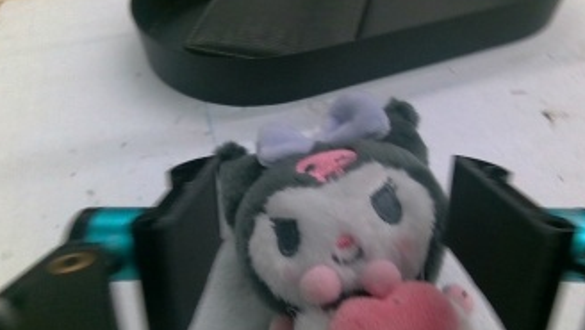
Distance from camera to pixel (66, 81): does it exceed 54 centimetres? no
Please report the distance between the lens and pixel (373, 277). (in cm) Approximately 8.3 centimetres.
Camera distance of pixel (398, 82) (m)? It's about 0.223 metres away.
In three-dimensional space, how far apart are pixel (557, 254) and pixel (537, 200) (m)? They're about 0.113 metres apart.
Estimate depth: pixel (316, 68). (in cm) It's 20.3 centimetres away.
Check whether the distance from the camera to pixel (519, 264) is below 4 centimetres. no
